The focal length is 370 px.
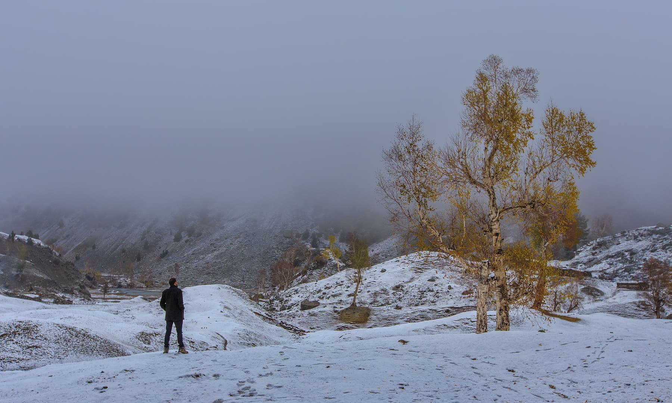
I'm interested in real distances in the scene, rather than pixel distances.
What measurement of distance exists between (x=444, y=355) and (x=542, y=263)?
29.3ft

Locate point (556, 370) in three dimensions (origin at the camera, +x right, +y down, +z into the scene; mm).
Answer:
(6646, 5104, 11195)

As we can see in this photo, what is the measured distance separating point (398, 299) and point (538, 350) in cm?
4738

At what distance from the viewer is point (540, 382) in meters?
10.2

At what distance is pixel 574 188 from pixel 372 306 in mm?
44101

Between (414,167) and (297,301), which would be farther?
(297,301)

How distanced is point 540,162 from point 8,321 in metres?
30.0

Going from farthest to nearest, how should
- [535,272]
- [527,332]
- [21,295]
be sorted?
[21,295] > [535,272] > [527,332]

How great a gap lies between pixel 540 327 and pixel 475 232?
1437cm

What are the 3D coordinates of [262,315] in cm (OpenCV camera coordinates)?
(-964, 1495, 4853)

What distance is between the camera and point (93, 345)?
2086 centimetres

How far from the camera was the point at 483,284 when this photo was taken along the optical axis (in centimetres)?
1733

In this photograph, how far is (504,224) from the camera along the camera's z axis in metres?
19.6

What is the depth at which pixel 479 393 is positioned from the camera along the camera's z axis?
9000mm

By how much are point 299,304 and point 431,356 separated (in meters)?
53.2

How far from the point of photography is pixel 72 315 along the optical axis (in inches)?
1035

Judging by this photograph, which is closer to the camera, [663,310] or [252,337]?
[252,337]

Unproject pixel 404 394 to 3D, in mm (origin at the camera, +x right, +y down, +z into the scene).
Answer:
(1613, 4564, 8789)

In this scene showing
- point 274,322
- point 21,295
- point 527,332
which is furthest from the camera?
point 21,295

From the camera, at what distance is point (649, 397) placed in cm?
843

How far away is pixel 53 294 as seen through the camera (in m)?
69.7

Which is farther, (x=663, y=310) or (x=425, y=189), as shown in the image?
(x=663, y=310)

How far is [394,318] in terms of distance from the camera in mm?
50781
